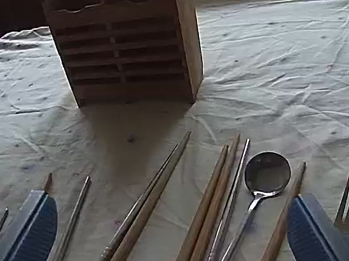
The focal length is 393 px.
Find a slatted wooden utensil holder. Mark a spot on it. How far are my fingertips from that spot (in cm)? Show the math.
Where the fingertips would meet: pixel (172, 201), depth: about 12.9 cm
Slatted wooden utensil holder: pixel (126, 46), depth: about 39.5 cm
Ahead = object depth - fingertip depth = 39.5 - 12.9 = 26.6 cm
Right of the fingertips: about -4.4 cm
Down from the fingertips: about -8.5 cm
Distance = sqrt(ahead^2 + right^2 + down^2) = sqrt(26.6^2 + (-4.4)^2 + (-8.5)^2) = 28.3 cm
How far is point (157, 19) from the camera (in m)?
0.372
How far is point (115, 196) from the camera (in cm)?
30.6
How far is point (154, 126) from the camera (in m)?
0.382
